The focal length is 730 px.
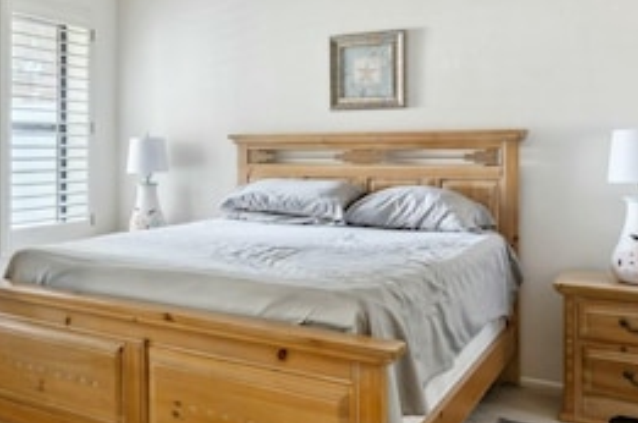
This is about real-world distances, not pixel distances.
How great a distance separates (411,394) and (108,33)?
13.0ft

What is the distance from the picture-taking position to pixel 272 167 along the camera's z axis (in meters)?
4.90

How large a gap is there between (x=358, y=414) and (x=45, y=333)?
4.13ft

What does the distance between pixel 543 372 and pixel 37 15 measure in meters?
3.72

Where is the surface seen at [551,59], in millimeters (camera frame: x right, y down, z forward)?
(1204, -836, 4310)

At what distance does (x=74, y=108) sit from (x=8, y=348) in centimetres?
263

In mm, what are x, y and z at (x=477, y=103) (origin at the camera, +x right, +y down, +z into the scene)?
(861, -628, 4471)

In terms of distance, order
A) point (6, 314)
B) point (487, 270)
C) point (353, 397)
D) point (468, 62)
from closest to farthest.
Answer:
point (353, 397) < point (6, 314) < point (487, 270) < point (468, 62)

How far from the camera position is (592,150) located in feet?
14.0

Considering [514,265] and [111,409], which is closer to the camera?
[111,409]

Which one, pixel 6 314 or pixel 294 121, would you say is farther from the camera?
pixel 294 121

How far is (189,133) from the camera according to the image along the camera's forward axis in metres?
5.22

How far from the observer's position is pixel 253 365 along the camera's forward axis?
2366mm

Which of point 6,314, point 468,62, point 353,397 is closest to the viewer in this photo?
point 353,397

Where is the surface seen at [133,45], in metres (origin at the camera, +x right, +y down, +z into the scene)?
(-1.41, -1.27, 5.36)

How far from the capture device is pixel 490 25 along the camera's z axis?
4414 mm

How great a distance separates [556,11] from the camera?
14.0 ft

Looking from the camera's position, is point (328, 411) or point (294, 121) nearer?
point (328, 411)

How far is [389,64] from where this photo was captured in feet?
15.2

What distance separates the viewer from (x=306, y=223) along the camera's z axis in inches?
166

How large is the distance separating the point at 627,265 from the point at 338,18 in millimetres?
2137

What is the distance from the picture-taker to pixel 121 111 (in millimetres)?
5437

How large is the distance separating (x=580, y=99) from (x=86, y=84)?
315 cm
